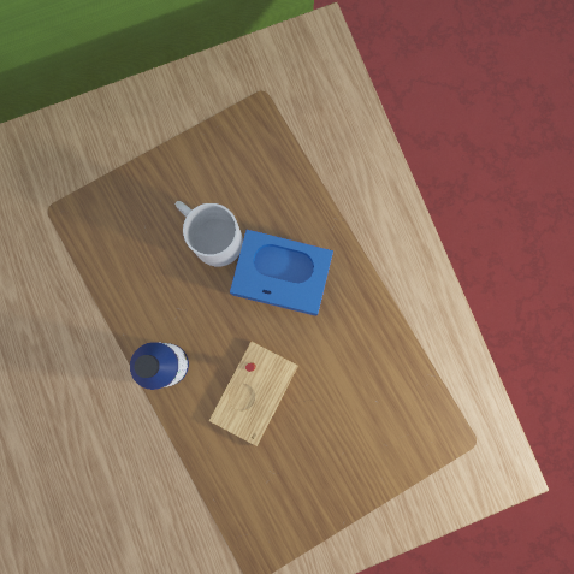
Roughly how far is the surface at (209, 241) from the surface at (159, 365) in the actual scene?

9in

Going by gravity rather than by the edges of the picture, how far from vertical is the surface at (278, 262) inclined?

90°

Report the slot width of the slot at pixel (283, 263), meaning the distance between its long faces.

2in

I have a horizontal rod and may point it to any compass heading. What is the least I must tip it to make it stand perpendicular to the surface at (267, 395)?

90°

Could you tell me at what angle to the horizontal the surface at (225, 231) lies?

0°

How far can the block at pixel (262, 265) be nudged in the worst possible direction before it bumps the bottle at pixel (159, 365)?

4in

